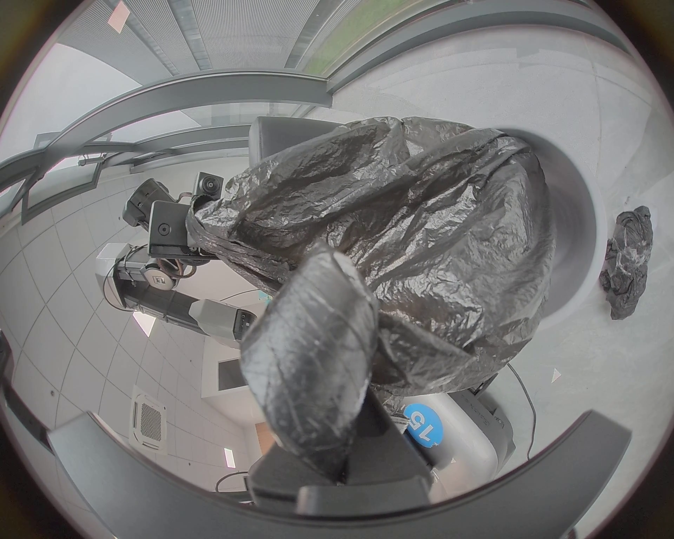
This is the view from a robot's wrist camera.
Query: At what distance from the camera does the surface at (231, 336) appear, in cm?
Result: 38 centimetres
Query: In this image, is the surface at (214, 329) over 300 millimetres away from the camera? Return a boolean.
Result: True
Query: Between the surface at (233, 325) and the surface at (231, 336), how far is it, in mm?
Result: 28 millimetres
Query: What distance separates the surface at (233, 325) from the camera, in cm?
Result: 39 centimetres
